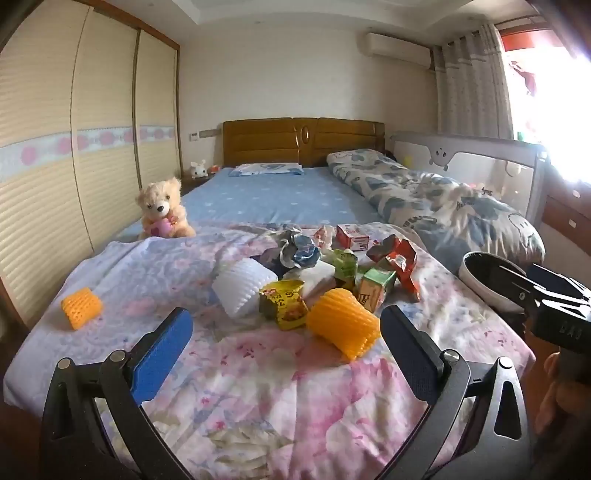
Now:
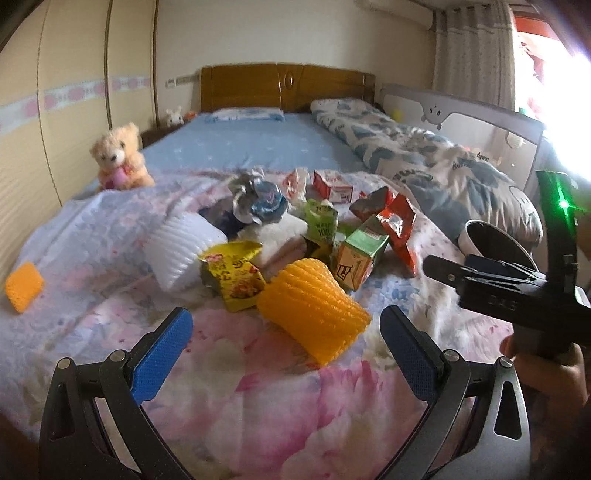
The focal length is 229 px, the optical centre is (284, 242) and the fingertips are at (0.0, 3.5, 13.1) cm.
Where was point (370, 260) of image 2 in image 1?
[382, 289]
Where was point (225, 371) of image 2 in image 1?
[282, 369]
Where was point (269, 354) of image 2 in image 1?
[314, 356]
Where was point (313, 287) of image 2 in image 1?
[344, 305]
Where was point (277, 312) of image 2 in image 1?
[320, 326]
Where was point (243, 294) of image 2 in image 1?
[291, 317]
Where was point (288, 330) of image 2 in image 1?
[327, 337]
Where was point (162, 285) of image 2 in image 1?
[229, 312]
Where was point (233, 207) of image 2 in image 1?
[279, 256]
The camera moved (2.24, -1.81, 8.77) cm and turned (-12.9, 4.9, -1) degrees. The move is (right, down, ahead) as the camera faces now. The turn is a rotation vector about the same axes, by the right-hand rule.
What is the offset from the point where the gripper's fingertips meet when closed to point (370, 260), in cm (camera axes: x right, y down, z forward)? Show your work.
Same point in image 1: (382, 289)
Lens distortion: too large to triangulate
Depth by eye ≈ 19.7 cm
Right of the camera ≈ 7.7 cm
Down from the camera ≈ 1.7 cm
Offset = (right, down, depth) - fingertips = (7.7, 1.7, 19.7) - (0.0, 3.5, 13.1) = (7.7, -1.8, 6.6) cm
Between the fingers? no
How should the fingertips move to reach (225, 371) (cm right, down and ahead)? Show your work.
Same point in image 1: (282, 369)
Lens distortion: significant, but it mostly cancels in the depth
Without the rotation = (282, 369) rotated by (12.9, -4.9, 1) degrees = (262, 308)
Parallax in y = 308 - 371 = -63 px
Pixels from centre = 308 - 242 = 66 px
Depth = (focal length · move down - pixels from centre · move ahead) / parallax = (229 · (-1.81) - 66 · 8.77) / (-63) = (-414.49 - 578.82) / (-63) = -993.31 / (-63) = 15.8 cm
Right of the camera ≈ -4.8 cm
Down from the camera ≈ 10.4 cm
Offset = (right, down, depth) - fingertips = (-4.8, 10.4, 15.8) - (0.0, 3.5, 13.1) = (-4.8, 6.9, 2.7) cm
Between the fingers? no
